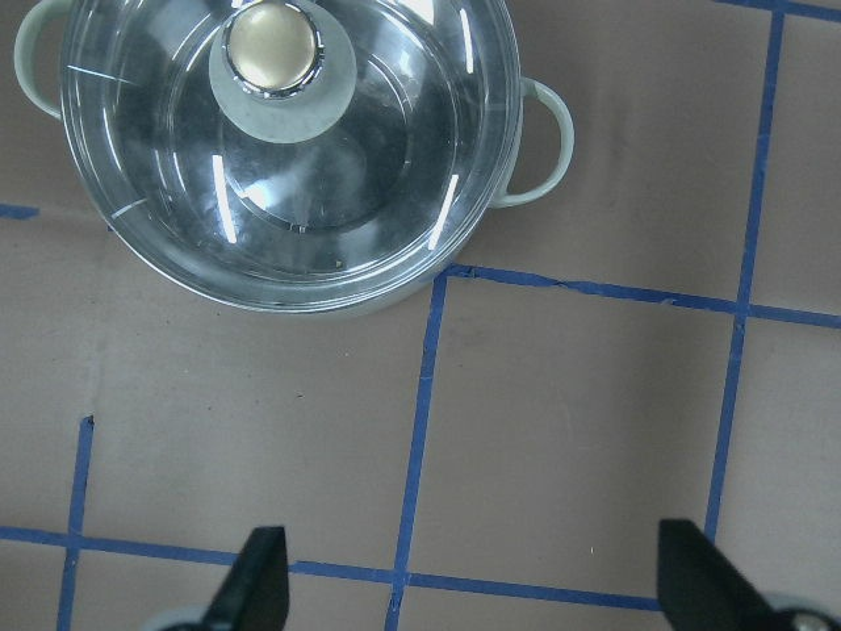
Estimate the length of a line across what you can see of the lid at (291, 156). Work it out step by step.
Physical span ≈ 23.0 cm
Endpoints: (75, 156), (510, 156)
Span in the image = 510 − 75 = 435 px
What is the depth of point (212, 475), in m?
0.456
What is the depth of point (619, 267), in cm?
46.8
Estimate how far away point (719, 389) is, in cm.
47.3
